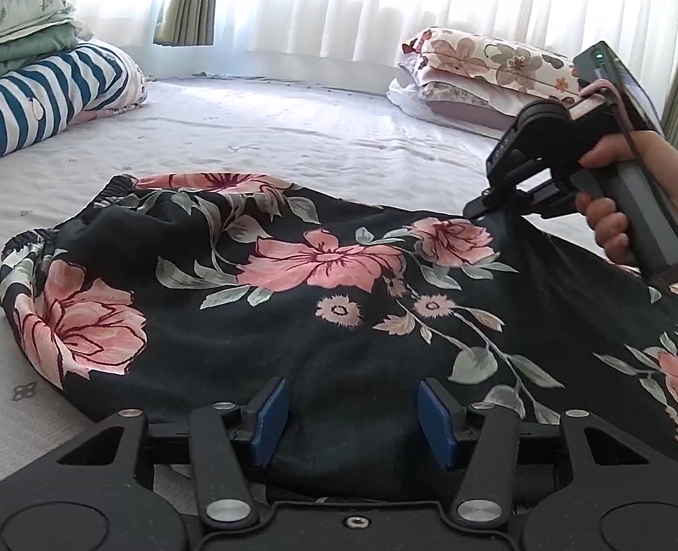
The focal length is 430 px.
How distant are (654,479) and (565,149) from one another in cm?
26.1

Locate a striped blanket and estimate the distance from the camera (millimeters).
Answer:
(43,88), 491 millimeters

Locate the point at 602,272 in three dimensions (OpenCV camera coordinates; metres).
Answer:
(0.220, -0.004, 0.312)

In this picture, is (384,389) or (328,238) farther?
(328,238)

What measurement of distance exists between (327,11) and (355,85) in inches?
13.12

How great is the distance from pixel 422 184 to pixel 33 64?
646mm

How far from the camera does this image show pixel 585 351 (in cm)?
22.2

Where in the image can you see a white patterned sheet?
[267, 122]

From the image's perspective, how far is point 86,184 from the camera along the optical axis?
35.6 cm

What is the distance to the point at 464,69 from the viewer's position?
1.116 meters

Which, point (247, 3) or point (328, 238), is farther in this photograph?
point (247, 3)

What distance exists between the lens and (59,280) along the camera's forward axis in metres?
0.173

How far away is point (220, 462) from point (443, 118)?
4.117 ft

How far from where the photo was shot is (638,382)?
20.2cm

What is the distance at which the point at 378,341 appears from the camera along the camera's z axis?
19.3cm

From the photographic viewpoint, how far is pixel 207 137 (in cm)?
58.4

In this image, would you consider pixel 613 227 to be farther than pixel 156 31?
No

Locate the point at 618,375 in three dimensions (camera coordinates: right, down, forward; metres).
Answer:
(0.161, 0.058, 0.206)

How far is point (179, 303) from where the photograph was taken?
0.651 ft
